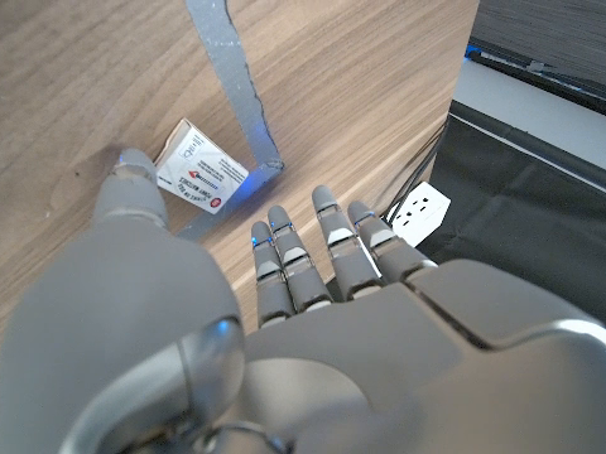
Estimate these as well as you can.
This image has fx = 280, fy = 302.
Checking the surface at <101, 40> against the matchbox near <205, 183>, the one with less depth is the surface at <101, 40>.
Measured in 3D, the distance from the matchbox near <205, 183> to the surface at <534, 91> is 145.6 centimetres.
In this image, the depth of the surface at <583, 231> is roughly 38.4 centimetres.
Measured from the camera, the surface at <519, 256> is 39.0 centimetres away.
From the lens, the surface at <500, 256> is about 39.5 centimetres away.
Of the pair the surface at <572, 184> and the surface at <133, 110>, the one farther out is the surface at <572, 184>.
